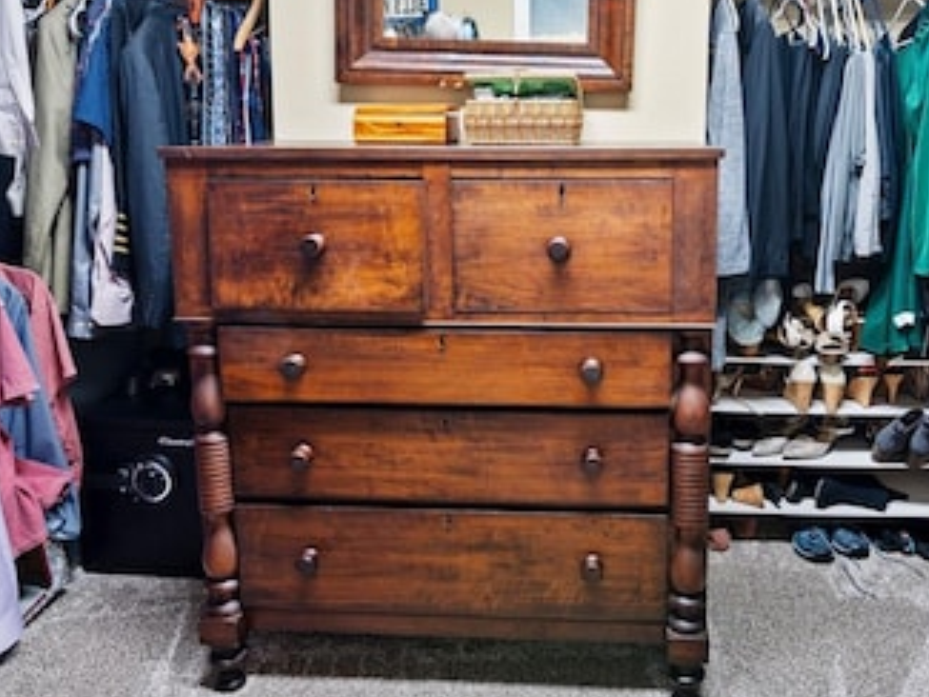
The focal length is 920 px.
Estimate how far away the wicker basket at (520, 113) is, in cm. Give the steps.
Edge pixels: (458, 111), (583, 110)
Physical span: about 25.4 cm
Apparent span = sqrt((583 - 458)^2 + (111 - 110)^2) = 125 px
Depth = focal length * physical span / apparent span = 920 * 25.4 / 125 = 186.9 cm
